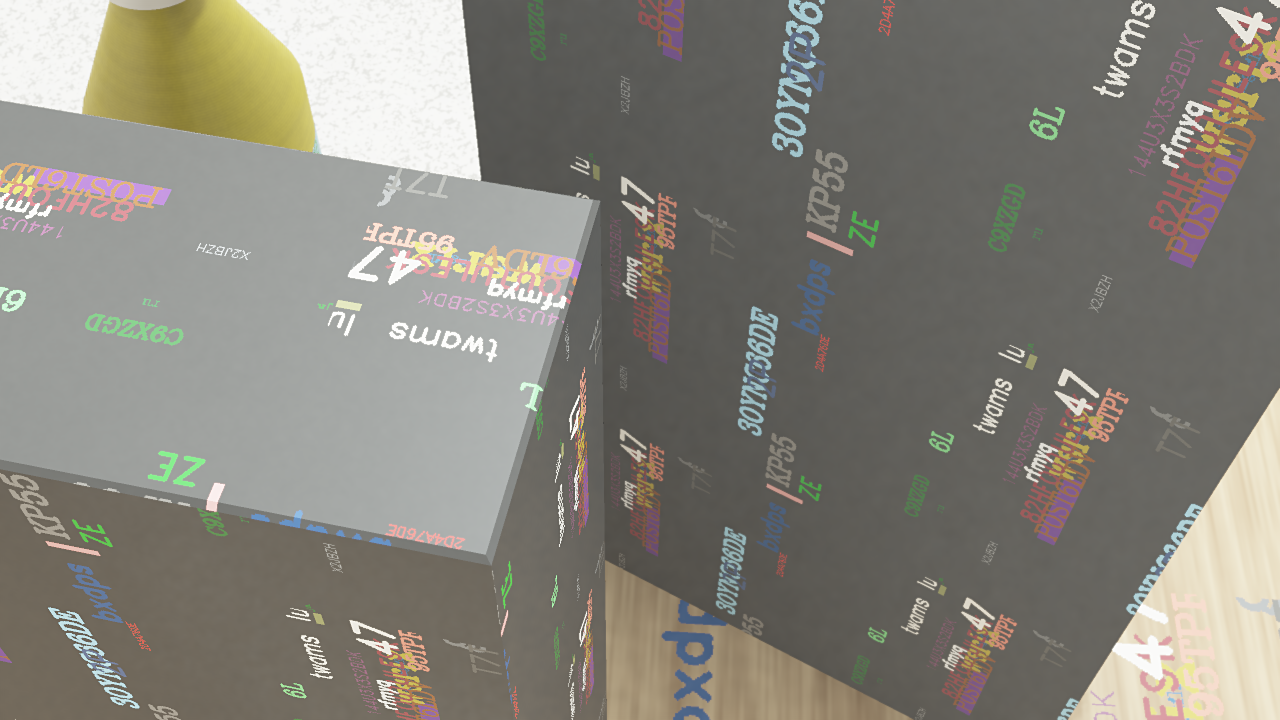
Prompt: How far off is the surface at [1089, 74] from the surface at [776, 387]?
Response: 13 cm

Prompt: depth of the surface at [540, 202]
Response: 19 cm

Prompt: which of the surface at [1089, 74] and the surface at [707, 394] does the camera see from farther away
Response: the surface at [707, 394]

